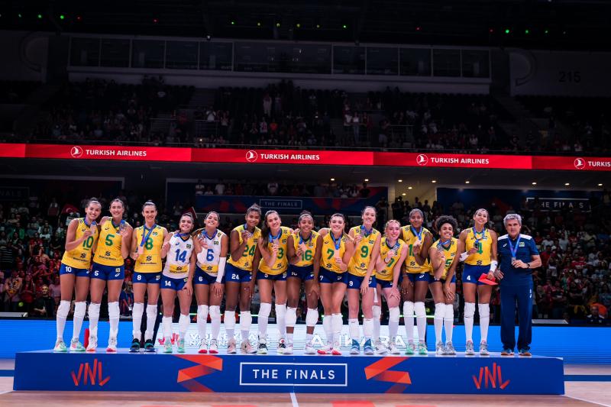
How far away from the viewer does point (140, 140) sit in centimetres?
2377

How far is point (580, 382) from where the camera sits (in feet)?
33.8

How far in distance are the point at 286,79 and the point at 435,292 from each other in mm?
23361

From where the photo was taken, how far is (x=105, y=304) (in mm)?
16281

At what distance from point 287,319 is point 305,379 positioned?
3.14 ft

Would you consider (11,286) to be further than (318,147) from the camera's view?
No

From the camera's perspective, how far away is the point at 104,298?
16672 millimetres

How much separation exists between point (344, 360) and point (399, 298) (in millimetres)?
1386

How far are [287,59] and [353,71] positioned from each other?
382cm

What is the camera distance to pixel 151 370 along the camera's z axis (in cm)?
812

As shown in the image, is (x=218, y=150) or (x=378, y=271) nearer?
(x=378, y=271)

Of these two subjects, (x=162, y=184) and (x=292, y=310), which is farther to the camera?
(x=162, y=184)

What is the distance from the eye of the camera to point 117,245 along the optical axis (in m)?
8.71

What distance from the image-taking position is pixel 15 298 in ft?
53.9

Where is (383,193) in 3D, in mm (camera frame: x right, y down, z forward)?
(4028, -511, 28297)

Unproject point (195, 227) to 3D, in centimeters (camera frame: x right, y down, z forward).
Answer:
(-462, 102, 2305)

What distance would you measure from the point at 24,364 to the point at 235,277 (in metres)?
3.28

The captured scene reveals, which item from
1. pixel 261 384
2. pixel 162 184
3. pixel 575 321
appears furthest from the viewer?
pixel 162 184

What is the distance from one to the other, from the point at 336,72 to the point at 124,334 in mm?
22568

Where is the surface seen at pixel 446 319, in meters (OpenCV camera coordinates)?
(2.28, 1.88, 8.91)

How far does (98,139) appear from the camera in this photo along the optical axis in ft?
78.0

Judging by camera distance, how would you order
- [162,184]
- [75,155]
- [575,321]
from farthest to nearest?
[162,184]
[75,155]
[575,321]

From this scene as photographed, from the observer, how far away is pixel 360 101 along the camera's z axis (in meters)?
30.0
